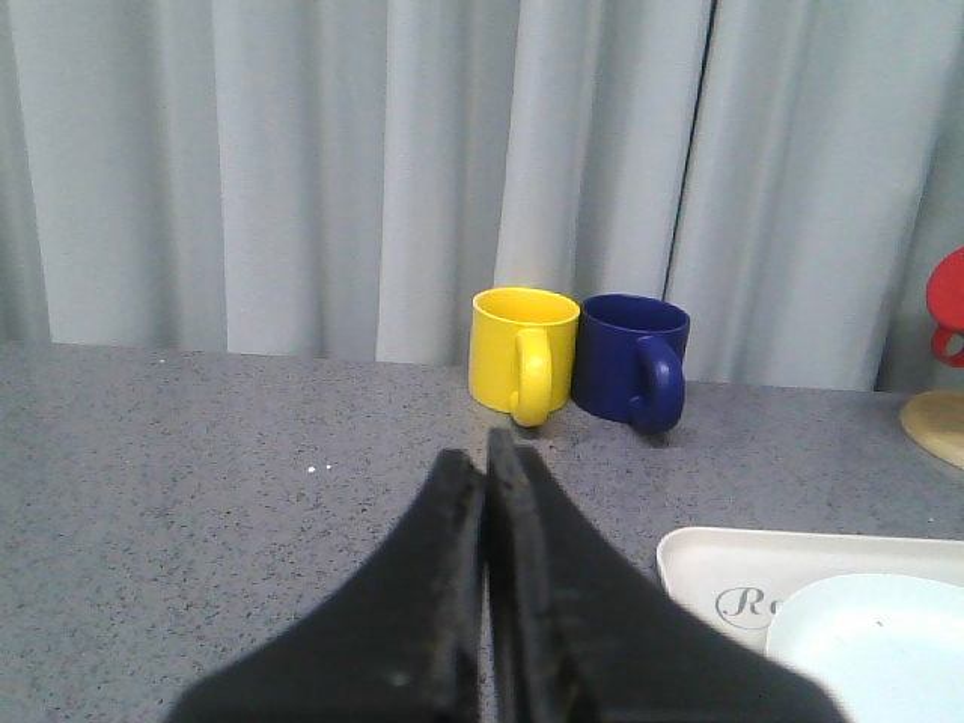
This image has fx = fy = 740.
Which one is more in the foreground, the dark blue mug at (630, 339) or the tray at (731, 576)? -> the tray
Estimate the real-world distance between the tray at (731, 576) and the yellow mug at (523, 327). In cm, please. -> 23.2 cm
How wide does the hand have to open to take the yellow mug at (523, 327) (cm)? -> 8.4 cm
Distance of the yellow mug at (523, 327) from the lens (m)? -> 0.572 m
